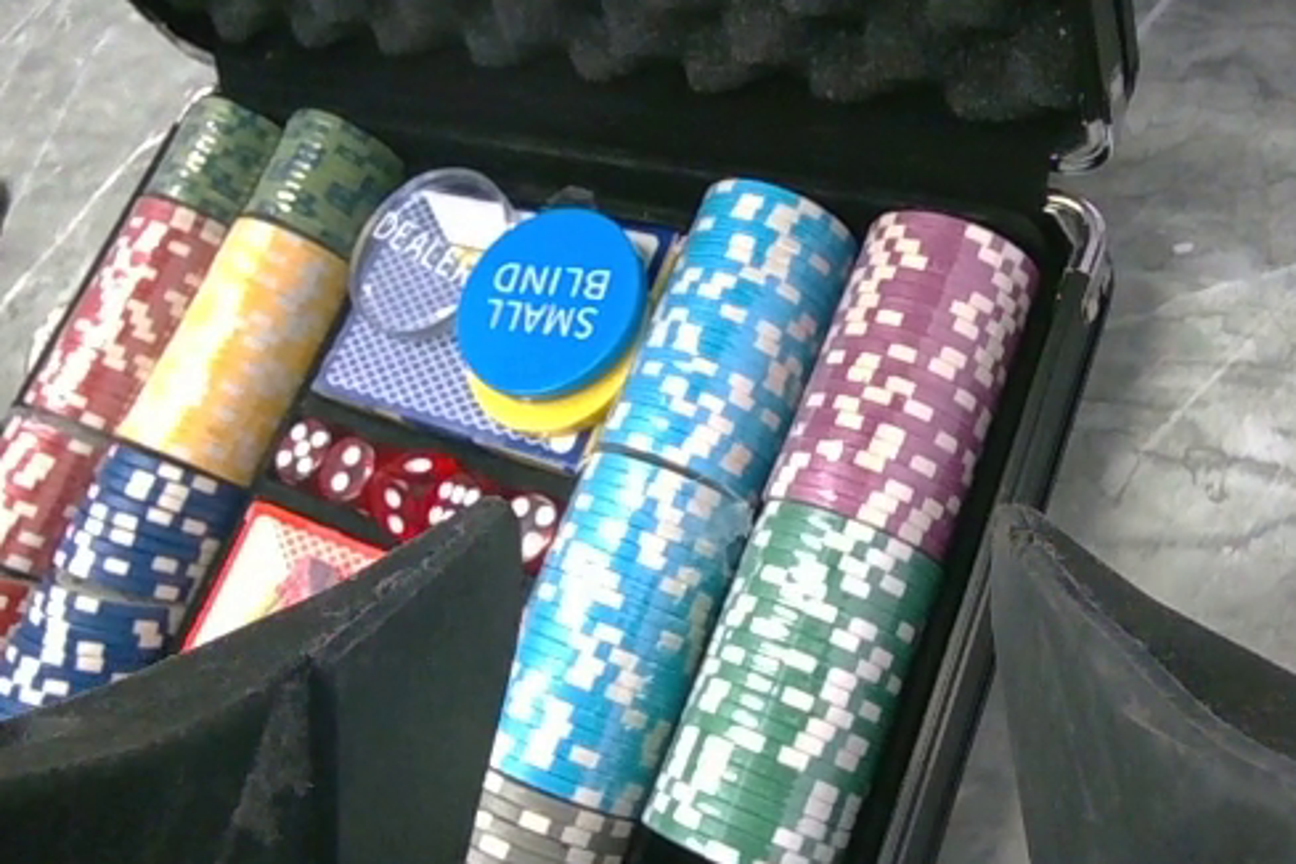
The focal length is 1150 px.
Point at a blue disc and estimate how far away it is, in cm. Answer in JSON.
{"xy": [560, 282], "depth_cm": 27.8}
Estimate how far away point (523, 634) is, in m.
0.237
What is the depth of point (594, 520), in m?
0.243
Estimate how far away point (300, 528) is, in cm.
29.2
